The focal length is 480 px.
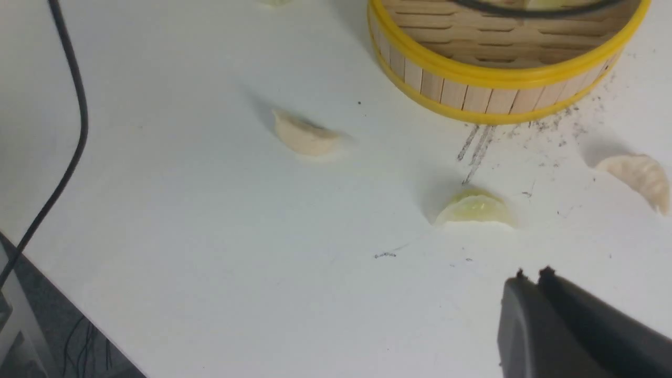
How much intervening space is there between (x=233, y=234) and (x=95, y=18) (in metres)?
0.304

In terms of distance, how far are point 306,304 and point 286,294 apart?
19mm

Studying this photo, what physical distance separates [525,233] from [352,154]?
155 millimetres

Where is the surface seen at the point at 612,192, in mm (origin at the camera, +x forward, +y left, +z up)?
(374, -208, 4)

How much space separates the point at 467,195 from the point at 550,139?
86mm

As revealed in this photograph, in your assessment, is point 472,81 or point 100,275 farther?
point 100,275

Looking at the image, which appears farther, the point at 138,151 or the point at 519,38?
the point at 138,151

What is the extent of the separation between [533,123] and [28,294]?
54.5 cm

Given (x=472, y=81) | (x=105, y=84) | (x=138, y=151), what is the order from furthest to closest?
(x=105, y=84)
(x=138, y=151)
(x=472, y=81)

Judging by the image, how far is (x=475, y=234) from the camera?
37.4 centimetres

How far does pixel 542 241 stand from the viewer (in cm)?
36.7

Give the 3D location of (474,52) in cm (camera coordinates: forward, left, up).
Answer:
(39.7, -10.7, 12.1)

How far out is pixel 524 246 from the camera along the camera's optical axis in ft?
1.203

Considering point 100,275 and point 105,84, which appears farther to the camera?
point 105,84

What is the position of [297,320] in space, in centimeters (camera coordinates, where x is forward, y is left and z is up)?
(36.7, 3.7, -9.4)

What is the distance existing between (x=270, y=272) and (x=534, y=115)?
0.829 ft

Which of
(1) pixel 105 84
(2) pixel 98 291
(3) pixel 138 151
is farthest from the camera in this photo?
(1) pixel 105 84

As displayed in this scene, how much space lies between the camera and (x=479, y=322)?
351 mm

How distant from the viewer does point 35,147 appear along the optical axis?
0.458 meters

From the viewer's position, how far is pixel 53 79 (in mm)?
486

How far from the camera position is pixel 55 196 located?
434 mm

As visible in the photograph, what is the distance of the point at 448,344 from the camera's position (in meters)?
0.348

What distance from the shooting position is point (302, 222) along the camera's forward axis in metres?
0.396
